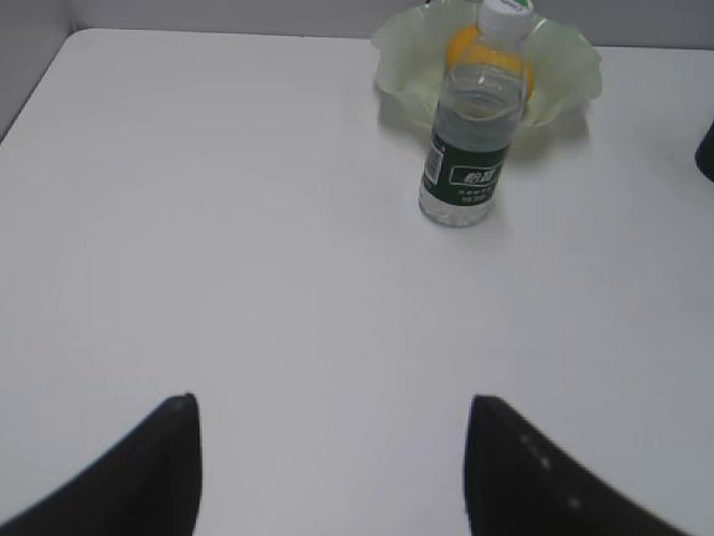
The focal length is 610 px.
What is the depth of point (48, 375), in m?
0.395
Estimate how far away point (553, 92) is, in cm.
59.3
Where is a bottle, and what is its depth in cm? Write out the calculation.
Pixel: (484, 92)
Endpoints: (440, 99), (518, 121)
Size in the image = √((518 - 440)² + (121 - 99)²) = 81 px
True size ≈ 5.6 cm
Distance = focal length · true size / size in the image = 610 · 5.6 / 81 = 42.2 cm
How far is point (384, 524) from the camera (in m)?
0.337
